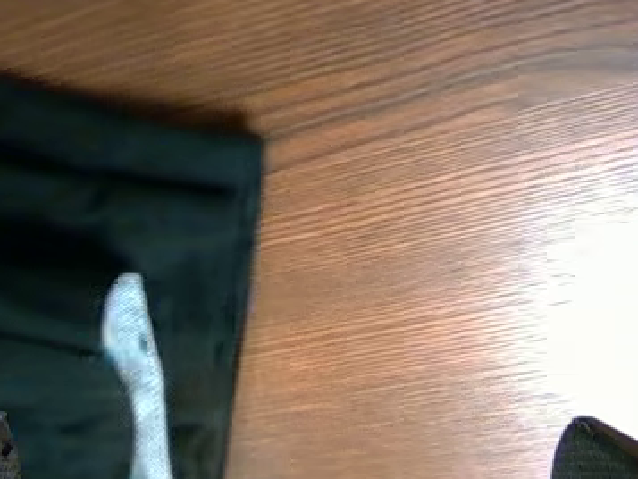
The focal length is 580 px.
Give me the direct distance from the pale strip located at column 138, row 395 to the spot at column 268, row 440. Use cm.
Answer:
6.1 cm.
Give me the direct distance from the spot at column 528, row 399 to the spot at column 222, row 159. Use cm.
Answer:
15.6 cm.
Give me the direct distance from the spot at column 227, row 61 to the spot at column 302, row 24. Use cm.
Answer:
2.8 cm.
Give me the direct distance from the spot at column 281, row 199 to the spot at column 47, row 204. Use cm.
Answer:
9.1 cm.
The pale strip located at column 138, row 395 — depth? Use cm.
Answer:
25.1 cm.
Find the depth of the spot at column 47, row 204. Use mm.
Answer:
218 mm.
